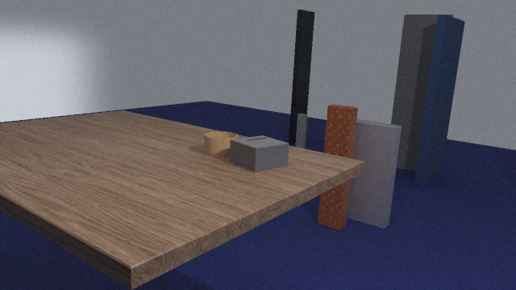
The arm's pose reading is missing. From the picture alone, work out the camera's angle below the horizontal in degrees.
13 deg
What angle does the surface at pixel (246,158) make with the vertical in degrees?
0 deg
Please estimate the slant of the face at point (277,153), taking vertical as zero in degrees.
0 deg
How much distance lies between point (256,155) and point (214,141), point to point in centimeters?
13.6 centimeters
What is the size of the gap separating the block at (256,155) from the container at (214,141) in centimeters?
3.2 centimeters
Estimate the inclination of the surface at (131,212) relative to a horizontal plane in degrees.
0 deg
